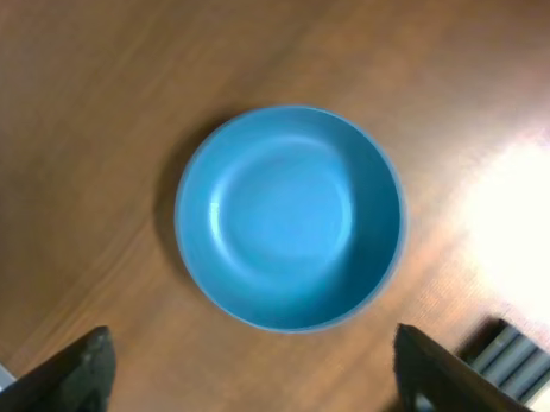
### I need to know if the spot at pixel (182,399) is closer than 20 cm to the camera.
No.

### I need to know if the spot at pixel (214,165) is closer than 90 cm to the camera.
Yes.

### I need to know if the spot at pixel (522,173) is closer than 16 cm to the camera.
No.

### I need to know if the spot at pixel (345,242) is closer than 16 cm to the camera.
No.

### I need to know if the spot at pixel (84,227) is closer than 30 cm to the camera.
No.

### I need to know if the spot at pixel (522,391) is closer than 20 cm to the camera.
No.

